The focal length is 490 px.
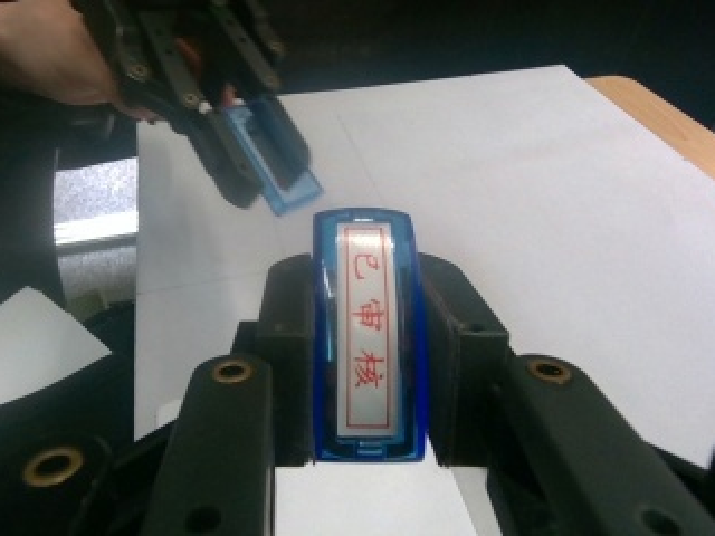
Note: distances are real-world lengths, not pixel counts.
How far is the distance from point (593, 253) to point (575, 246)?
0.043 ft

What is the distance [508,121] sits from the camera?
1.640ft

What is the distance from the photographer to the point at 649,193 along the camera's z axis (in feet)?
1.429

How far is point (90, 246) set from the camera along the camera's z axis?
1.258 meters

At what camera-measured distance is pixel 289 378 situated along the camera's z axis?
2.88 inches

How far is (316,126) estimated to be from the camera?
18.76 inches

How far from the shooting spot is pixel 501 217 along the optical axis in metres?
0.403

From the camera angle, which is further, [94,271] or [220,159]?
[94,271]

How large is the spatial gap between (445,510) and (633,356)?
0.534ft

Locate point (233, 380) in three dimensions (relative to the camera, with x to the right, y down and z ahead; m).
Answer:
(-0.017, 0.016, 0.066)

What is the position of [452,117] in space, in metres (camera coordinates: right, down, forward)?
(0.095, -0.153, 0.501)

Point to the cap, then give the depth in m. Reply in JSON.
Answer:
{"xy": [289, 168], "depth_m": 0.219}

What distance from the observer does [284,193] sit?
21.4 centimetres

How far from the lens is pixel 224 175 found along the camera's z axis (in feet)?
0.656

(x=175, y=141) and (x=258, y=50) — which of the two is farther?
(x=175, y=141)

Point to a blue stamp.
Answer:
(365, 336)

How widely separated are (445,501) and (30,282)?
0.423m

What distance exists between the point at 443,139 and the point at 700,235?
0.222m

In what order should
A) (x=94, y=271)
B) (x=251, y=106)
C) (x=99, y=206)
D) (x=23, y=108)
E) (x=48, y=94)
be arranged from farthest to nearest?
(x=99, y=206), (x=94, y=271), (x=23, y=108), (x=48, y=94), (x=251, y=106)
